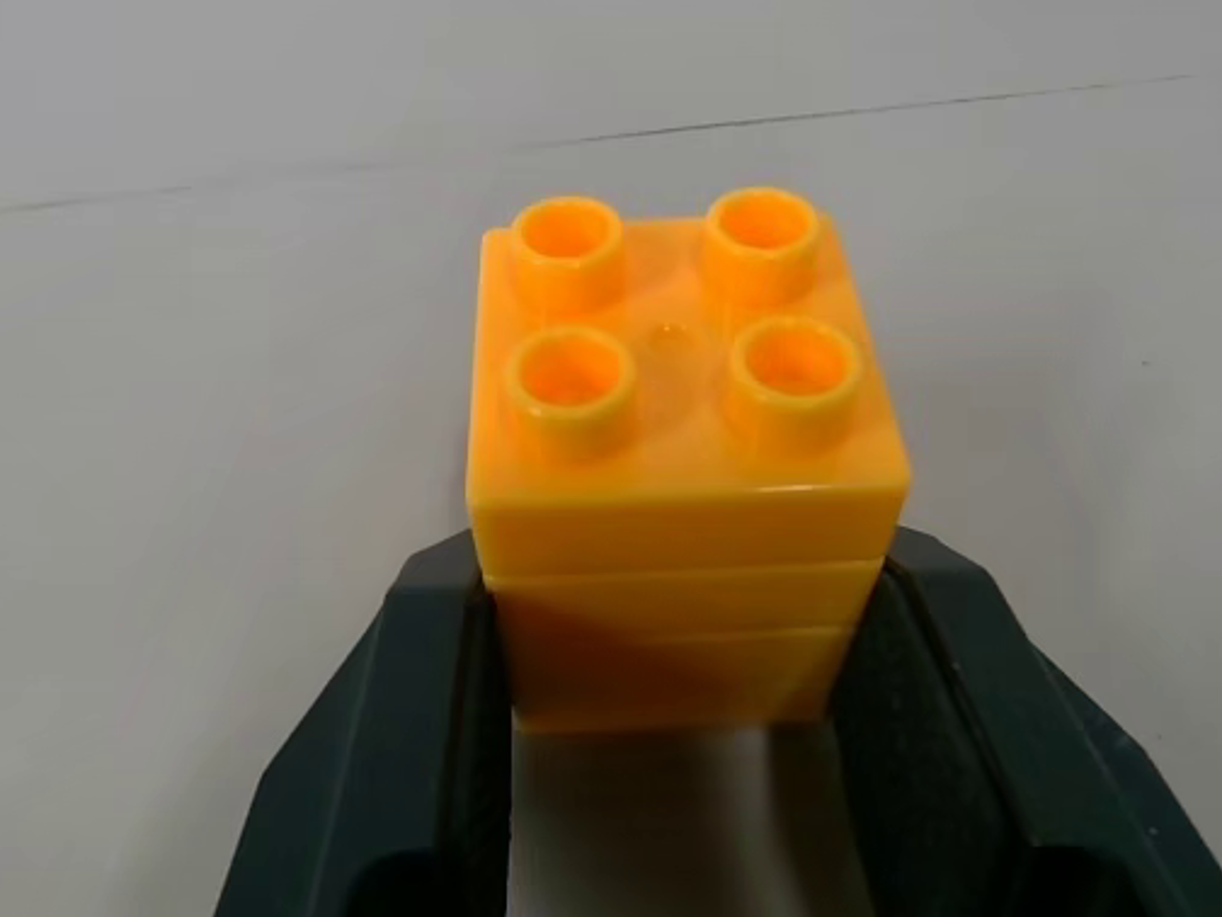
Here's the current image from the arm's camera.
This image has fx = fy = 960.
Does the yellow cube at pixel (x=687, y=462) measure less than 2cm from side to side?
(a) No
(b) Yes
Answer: a
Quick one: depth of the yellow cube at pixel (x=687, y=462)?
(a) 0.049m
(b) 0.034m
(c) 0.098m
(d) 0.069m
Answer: d
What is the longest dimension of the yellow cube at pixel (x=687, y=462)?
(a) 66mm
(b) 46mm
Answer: b
